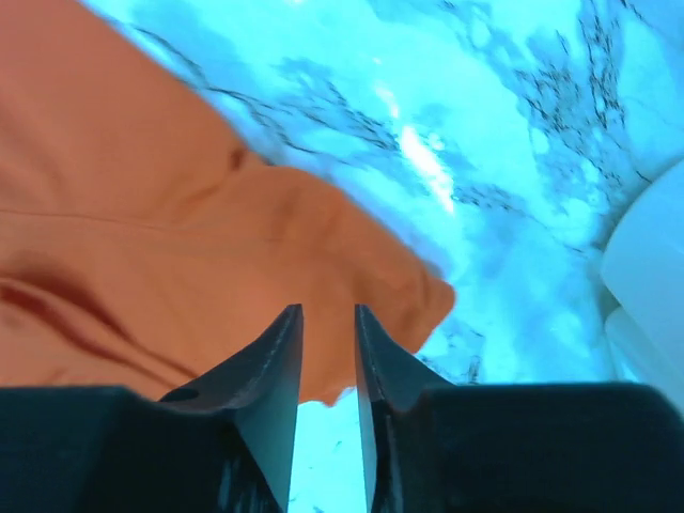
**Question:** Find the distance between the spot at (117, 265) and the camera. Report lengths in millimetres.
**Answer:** 197

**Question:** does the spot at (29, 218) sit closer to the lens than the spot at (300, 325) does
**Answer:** No.

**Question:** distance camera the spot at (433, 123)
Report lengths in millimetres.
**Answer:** 184

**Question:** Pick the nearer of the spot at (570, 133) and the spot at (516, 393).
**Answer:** spot at (516, 393)

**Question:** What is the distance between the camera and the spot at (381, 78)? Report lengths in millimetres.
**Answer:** 175

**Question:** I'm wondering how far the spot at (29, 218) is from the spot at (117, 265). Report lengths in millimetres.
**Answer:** 43

